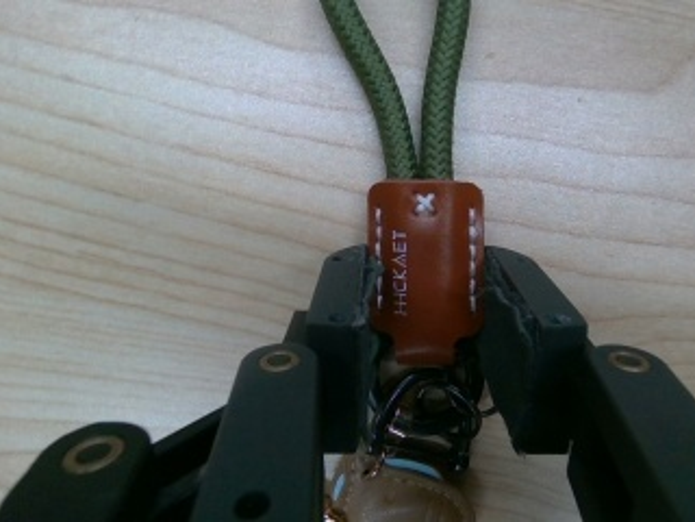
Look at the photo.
**Question:** I want to know how far the green-corded keychain located at x=441, y=88 is from the camera.
**Answer:** 0.098 meters.

**Question:** Let me know the depth of the spot at pixel x=376, y=92.
**Answer:** 0.100 meters.

**Question:** Kindly provide the distance between the green-corded keychain located at x=441, y=88 and the spot at pixel x=407, y=59.
**Answer:** 0.014 meters.

**Question:** What's the camera depth reading for the spot at pixel x=233, y=170?
**Answer:** 0.111 meters.

**Question:** Need depth of the spot at pixel x=24, y=85 from the camera.
**Answer:** 0.114 meters.

**Question:** Does the spot at pixel x=624, y=216 lie beyond 0.2 meters of the camera? Yes or no?
**Answer:** No.

**Question:** What's the depth of the spot at pixel x=53, y=240 in this frame?
**Answer:** 0.116 meters.

**Question:** Find the depth of the spot at pixel x=407, y=59.
**Answer:** 0.106 meters.

